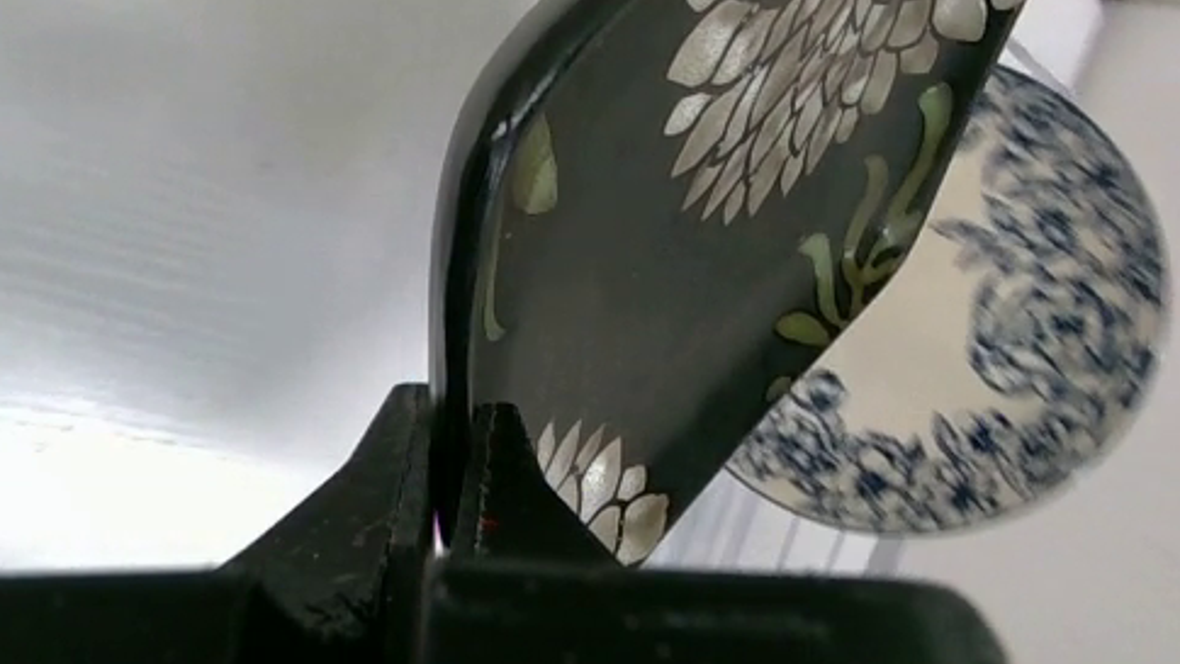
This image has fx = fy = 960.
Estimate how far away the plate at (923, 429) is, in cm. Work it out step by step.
Actual span ≈ 18.9 cm
Edges: (869, 531), (1123, 156)
Span in pixels = √((1123 - 869)² + (531 - 156)²) = 453 px
Distance from the camera = focal length · actual span / span in pixels = 960 · 18.9 / 453 = 40.1 cm
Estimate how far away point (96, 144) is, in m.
0.276
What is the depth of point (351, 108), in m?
0.335
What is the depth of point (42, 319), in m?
0.281
